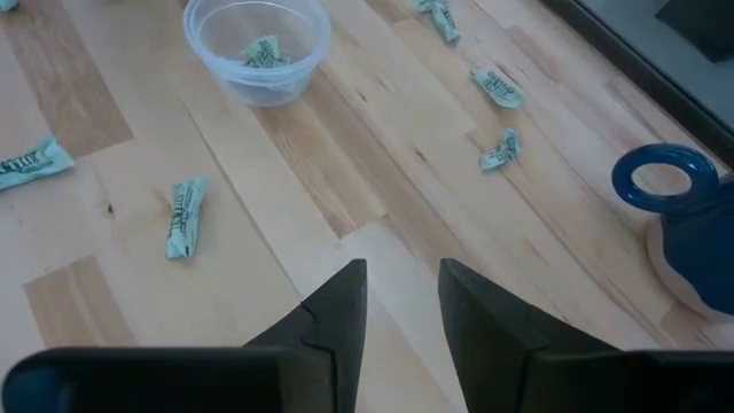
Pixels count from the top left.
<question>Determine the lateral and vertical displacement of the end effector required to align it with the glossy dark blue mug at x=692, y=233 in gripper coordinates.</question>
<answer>right 23.5 cm; down 6.0 cm</answer>
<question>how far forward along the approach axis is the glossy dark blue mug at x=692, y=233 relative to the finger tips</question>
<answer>16.1 cm</answer>
